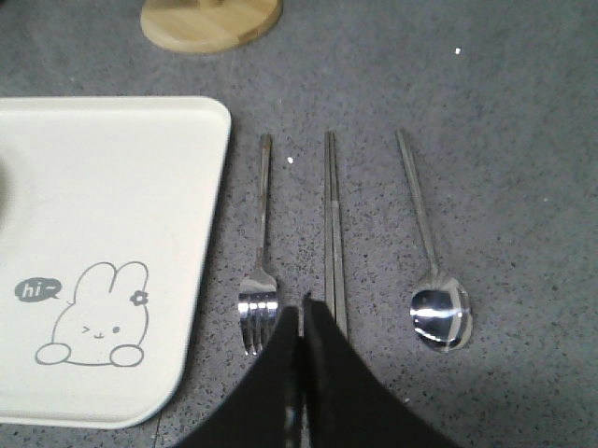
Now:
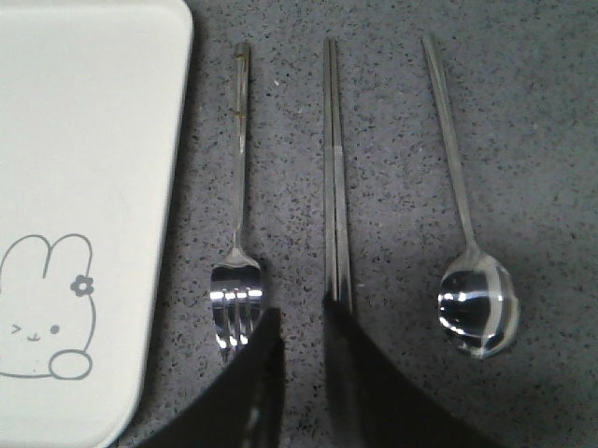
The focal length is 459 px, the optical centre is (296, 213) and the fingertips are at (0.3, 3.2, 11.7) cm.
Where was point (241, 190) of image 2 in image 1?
[262, 231]
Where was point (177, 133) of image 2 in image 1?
[217, 191]
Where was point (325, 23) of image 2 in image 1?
[326, 122]
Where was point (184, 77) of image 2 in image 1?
[223, 155]
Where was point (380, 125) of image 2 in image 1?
[366, 188]
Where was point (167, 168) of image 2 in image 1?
[208, 216]
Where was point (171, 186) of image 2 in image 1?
[210, 228]
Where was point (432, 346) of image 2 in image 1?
[407, 343]
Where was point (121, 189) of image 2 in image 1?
[172, 230]
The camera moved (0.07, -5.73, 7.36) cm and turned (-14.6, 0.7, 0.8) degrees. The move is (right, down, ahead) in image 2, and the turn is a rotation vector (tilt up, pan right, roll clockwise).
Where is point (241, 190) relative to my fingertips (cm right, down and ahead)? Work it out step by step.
Match in image 1: (262, 231)
Lens distortion: small
Corrected for the turn = (262, 231) rotated by (14.6, -0.7, -0.8) degrees = (255, 113)
Parallax in y = 113 − 190 = -77 px
Pixels from centre = 113 − 213 = -100 px
Depth = (focal length × move down − pixels from centre × move ahead) / parallax = (459 × (-5.73) − (-100) × 7.36) / (-77) = (-2630.07 − (-736)) / (-77) = -1894.07 / (-77) = 24.6 cm
Right of the camera = (x − centre x) × depth / focal length = (241 − 296) × 24.6 / 459 = -2.9 cm
Down from the camera = (y − centre y) × depth / focal length = (190 − 213) × 24.6 / 459 = -1.2 cm
From the fingertips = (right, down, depth) − fingertips = (-2.9, -1.2, 24.6) − (0.3, 3.2, 11.7) = (-3.2, -4.4, 12.9) cm
Would closing now pinch that exact spot? no
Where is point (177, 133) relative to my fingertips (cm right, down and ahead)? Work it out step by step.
Match in image 1: (217, 191)
Lens distortion: small
Corrected for the turn = (217, 191) rotated by (14.6, -0.7, -0.8) degrees = (206, 71)
Parallax in y = 71 − 133 = -62 px
Pixels from centre = 71 − 213 = -142 px
Depth = (focal length × move down − pixels from centre × move ahead) / parallax = (459 × (-5.73) − (-142) × 7.36) / (-62) = (-2630.07 − (-1045.12)) / (-62) = -1584.95 / (-62) = 25.6 cm
Right of the camera = (x − centre x) × depth / focal length = (177 − 296) × 25.6 / 459 = -6.6 cm
Down from the camera = (y − centre y) × depth / focal length = (133 − 213) × 25.6 / 459 = -4.5 cm
From the fingertips = (right, down, depth) − fingertips = (-6.6, -4.5, 25.6) − (0.3, 3.2, 11.7) = (-6.9, -7.7, 13.9) cm
Would closing now pinch that exact spot? no
